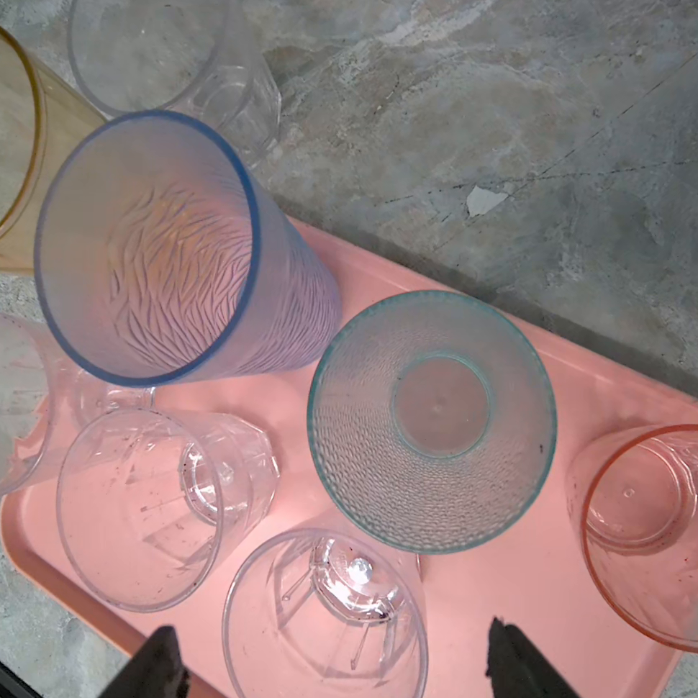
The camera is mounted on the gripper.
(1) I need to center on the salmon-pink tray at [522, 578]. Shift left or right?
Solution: Right
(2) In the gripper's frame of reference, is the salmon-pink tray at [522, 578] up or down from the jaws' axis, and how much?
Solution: Down: 12 centimeters
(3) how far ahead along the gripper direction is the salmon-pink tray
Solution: Roughly 12 centimeters
